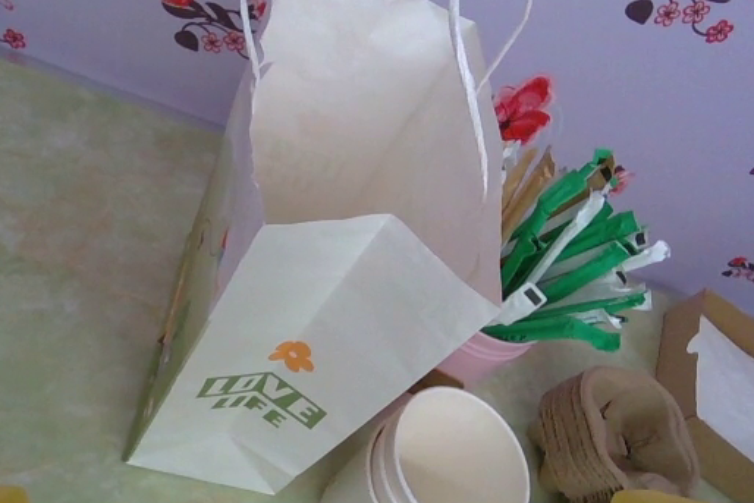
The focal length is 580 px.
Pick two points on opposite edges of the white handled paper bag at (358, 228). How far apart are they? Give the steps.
True span ≈ 32.6 cm
Endpoints: (269, 491), (434, 5)
Apparent span = √((434 - 269)² + (491 - 5)²) = 513 px
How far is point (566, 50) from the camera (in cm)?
53.1
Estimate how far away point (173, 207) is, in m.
0.519
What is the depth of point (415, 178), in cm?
34.1
